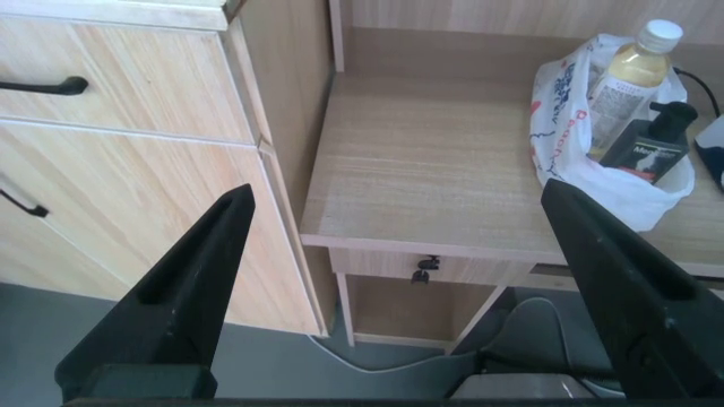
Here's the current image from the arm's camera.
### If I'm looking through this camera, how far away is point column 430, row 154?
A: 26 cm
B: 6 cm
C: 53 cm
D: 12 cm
C

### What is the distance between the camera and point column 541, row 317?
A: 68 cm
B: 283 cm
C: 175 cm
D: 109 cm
D

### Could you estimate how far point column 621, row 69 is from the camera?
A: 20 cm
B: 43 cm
B

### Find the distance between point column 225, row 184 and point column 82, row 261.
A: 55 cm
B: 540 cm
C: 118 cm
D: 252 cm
A

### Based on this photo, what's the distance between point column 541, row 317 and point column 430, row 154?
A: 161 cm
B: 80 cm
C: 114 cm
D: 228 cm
B

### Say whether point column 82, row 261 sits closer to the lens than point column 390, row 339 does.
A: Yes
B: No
A

